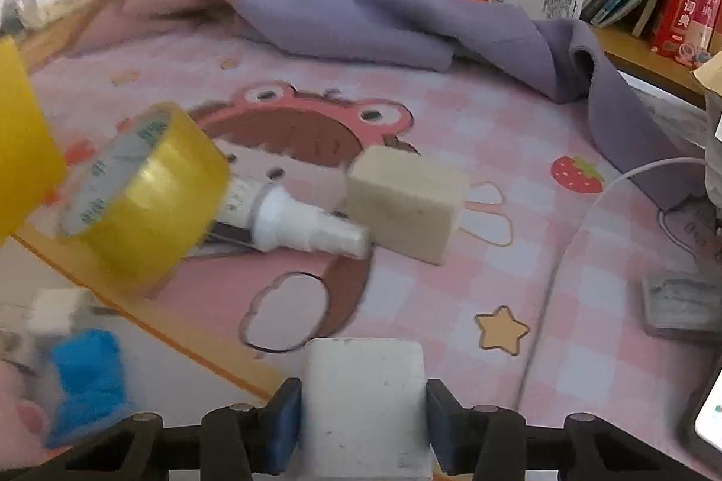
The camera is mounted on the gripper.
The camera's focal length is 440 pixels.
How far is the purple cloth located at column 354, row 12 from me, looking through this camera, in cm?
~31.2 centimeters

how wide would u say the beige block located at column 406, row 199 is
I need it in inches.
~2.0 inches

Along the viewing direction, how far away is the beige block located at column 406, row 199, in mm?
~188 millimeters

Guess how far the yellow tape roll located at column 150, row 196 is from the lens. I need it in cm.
~16.0 centimeters

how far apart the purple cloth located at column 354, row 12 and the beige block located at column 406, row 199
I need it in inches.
~8.9 inches

